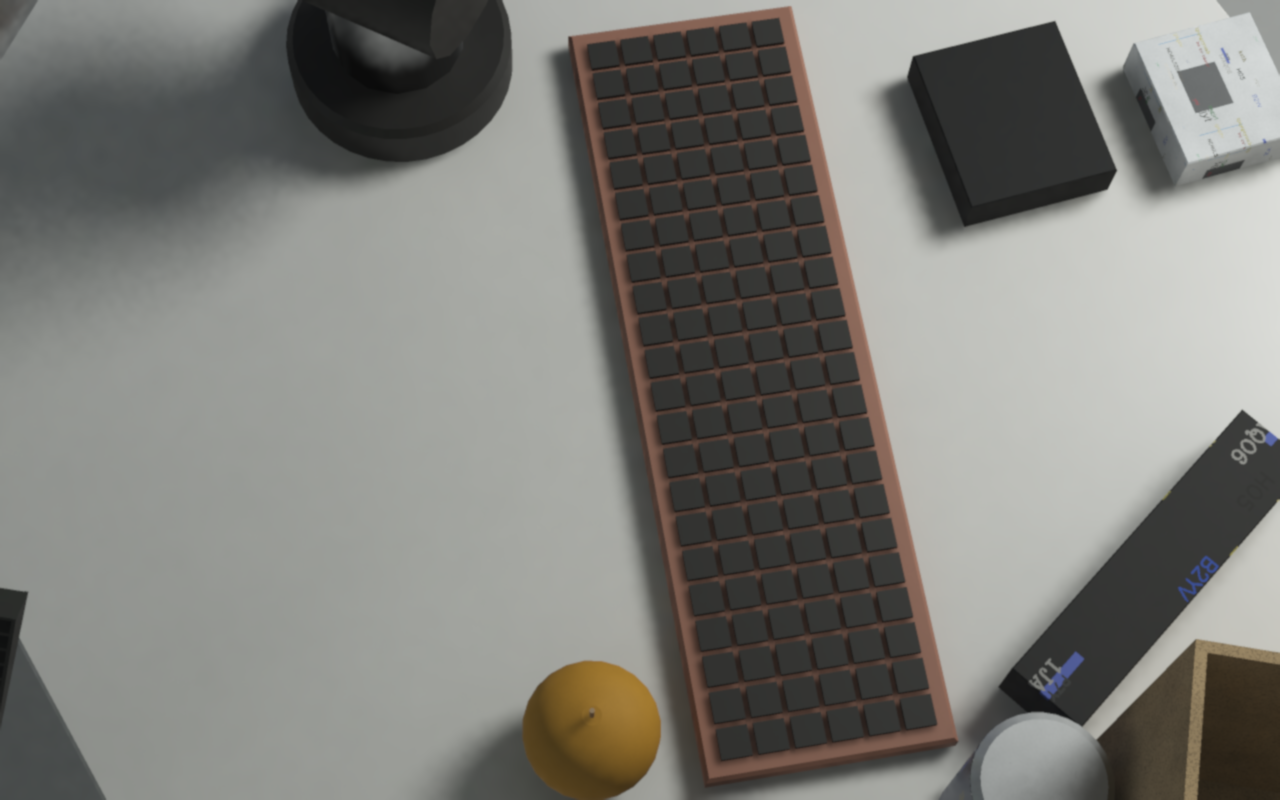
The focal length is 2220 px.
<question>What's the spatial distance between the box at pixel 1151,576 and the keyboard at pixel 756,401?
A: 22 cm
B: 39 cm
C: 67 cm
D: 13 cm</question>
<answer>A</answer>
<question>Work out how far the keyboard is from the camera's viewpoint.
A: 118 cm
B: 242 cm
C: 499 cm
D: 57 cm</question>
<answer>A</answer>
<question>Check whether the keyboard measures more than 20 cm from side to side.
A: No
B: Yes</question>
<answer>A</answer>
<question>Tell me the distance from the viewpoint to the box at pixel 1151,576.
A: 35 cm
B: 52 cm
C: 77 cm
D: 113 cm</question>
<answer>D</answer>
